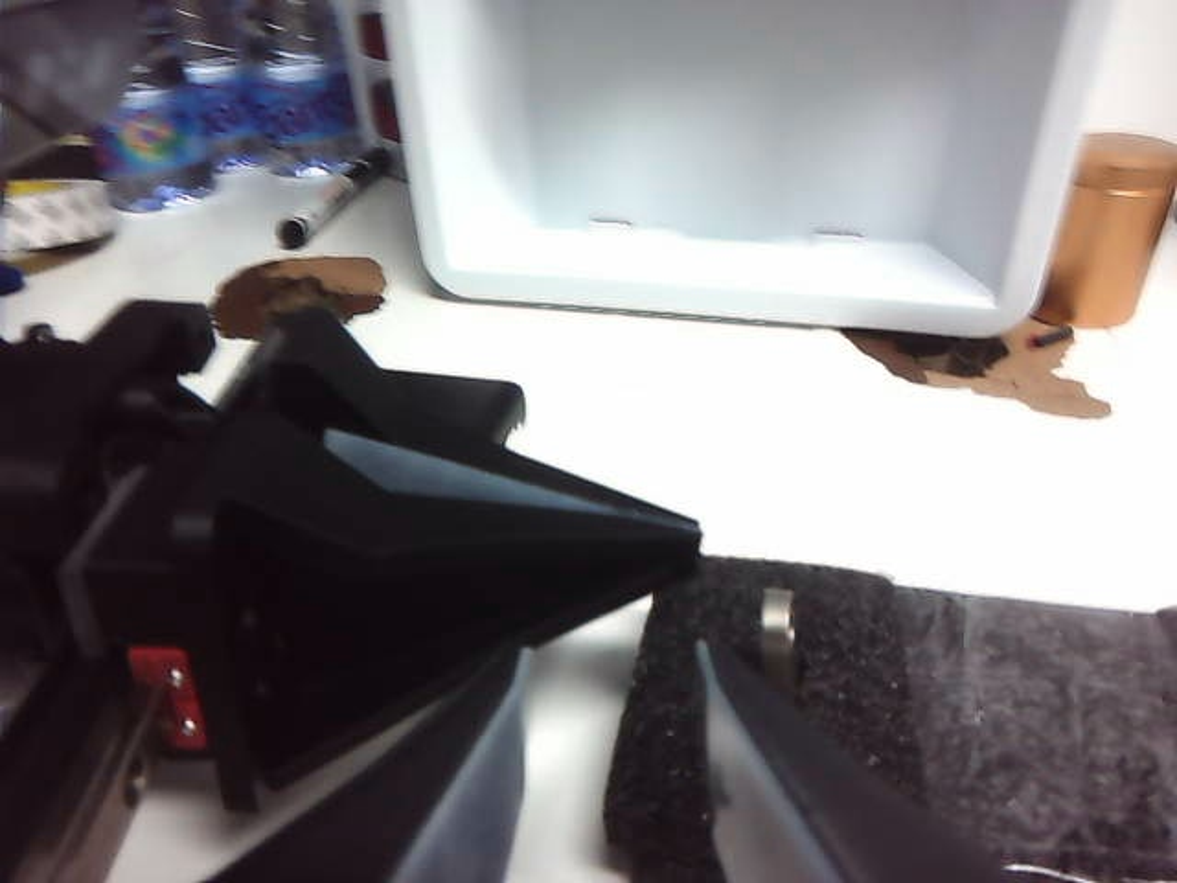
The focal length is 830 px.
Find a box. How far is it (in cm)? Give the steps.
Position in the image: (843, 164)
Endpoints: (409, 167), (1071, 167)
Size in the image = 1071 - 409 = 662 px
Actual size: about 24.2 cm
Distance from the camera = focal length * actual size / size in the image = 830 * 24.2 / 662 = 30.3 cm
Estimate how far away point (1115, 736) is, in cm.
13.4
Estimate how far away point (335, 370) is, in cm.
14.9
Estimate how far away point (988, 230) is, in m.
0.305
